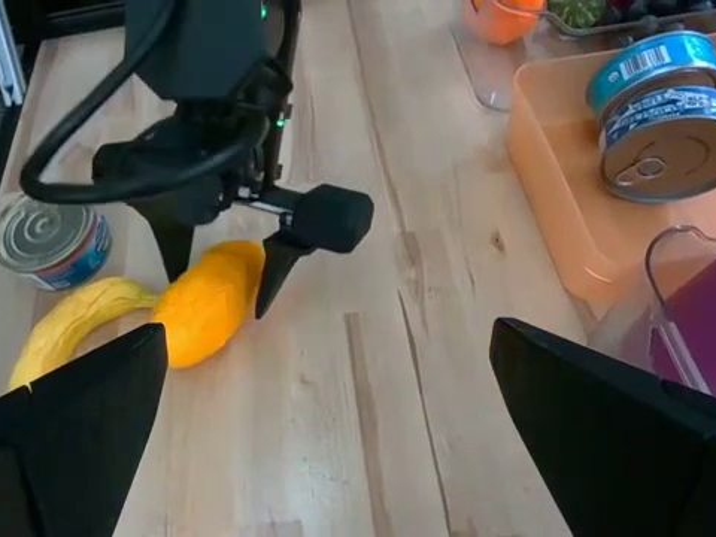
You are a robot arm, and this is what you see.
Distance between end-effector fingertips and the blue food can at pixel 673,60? 38.0 cm.
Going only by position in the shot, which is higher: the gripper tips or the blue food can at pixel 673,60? The blue food can at pixel 673,60.
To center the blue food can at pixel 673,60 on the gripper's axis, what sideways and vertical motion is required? Right: 25.6 cm and up: 7.1 cm.
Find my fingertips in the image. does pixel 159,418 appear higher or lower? Lower.
